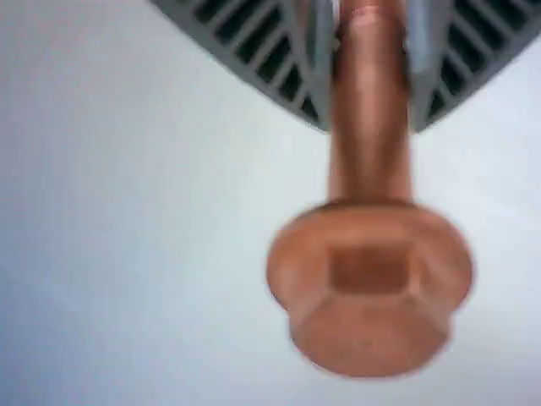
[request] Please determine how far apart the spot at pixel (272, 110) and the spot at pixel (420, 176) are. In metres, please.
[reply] 0.059
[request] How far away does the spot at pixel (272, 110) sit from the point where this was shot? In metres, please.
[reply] 0.135
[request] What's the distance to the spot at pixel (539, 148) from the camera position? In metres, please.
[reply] 0.131
